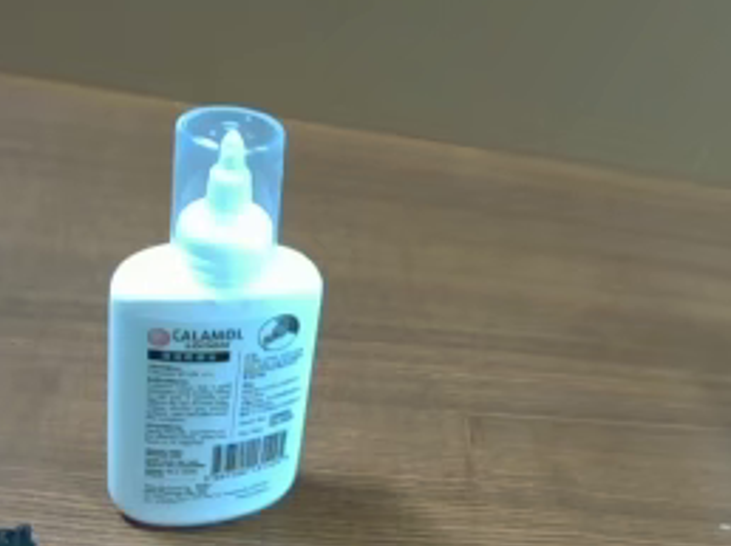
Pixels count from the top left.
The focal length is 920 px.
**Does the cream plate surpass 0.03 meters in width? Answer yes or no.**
I'd need a view that shows the cream plate, and this one doesn't.

